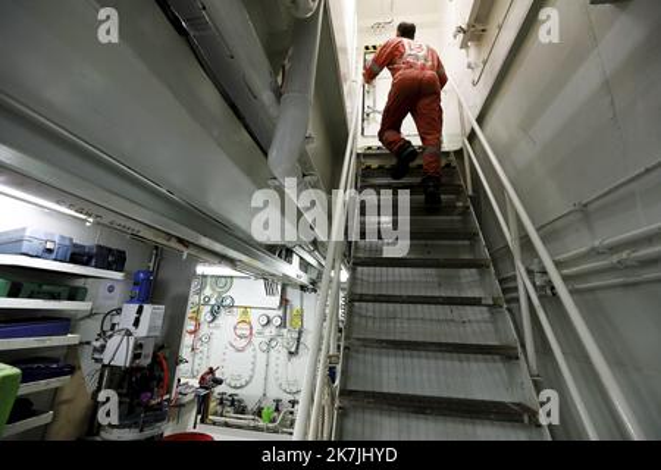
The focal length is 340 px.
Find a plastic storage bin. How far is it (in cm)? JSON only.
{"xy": [43, 369], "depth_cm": 252.9}
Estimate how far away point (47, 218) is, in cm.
301.9
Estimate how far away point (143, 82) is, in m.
1.183
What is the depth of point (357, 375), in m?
1.714
